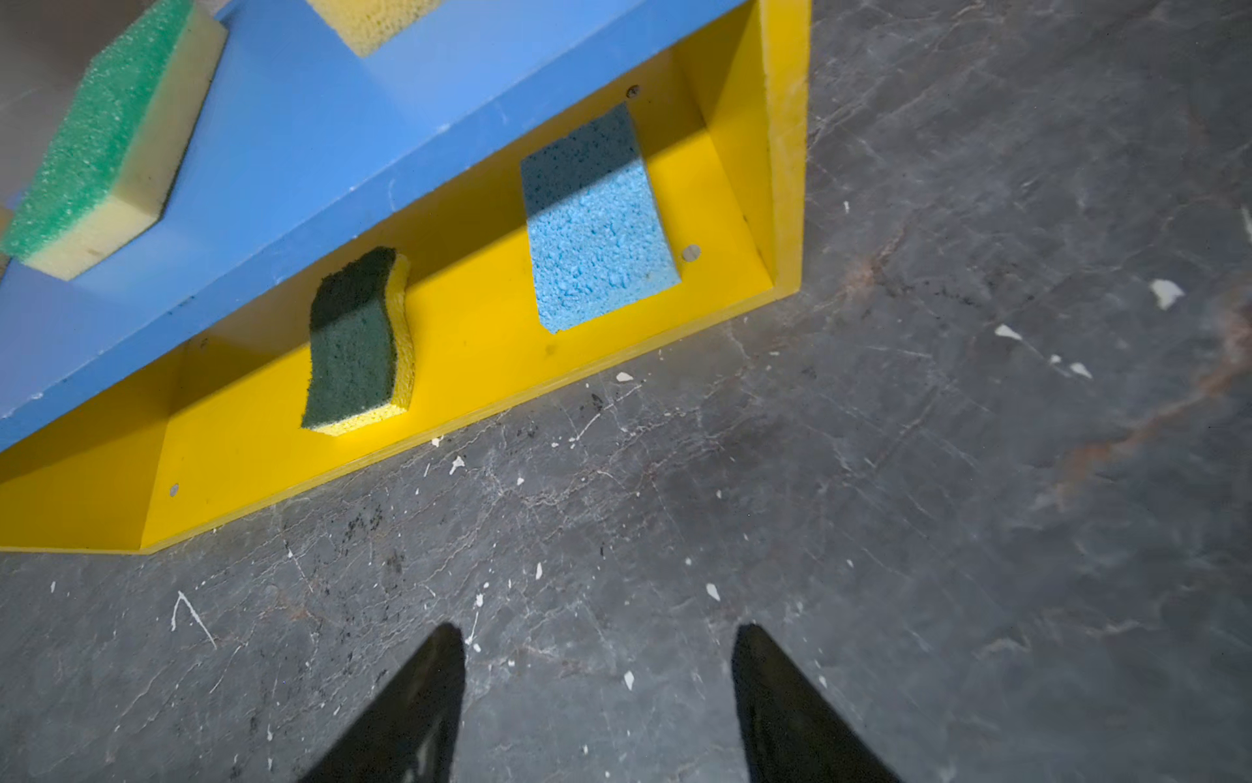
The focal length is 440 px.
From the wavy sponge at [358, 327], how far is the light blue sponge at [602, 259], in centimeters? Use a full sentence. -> The straight-line distance between the wavy sponge at [358, 327] and the light blue sponge at [602, 259] is 16.2 cm.
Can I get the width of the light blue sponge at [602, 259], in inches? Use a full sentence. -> For the light blue sponge at [602, 259], the width is 3.0 in.
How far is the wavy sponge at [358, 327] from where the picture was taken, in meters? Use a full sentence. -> The camera is separated from the wavy sponge at [358, 327] by 0.277 m.
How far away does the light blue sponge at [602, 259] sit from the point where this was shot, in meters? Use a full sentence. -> Measured from the camera, the light blue sponge at [602, 259] is 0.232 m away.
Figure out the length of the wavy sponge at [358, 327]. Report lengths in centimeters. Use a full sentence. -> The actual length of the wavy sponge at [358, 327] is close to 11.3 cm.
